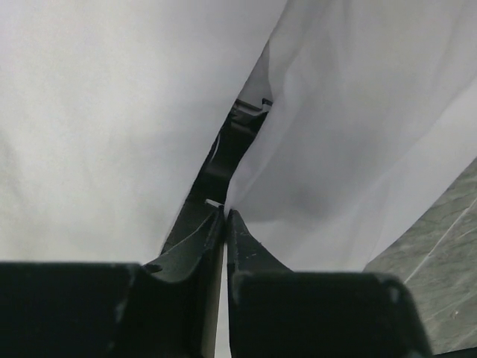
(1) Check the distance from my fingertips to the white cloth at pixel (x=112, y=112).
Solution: 0.071 m
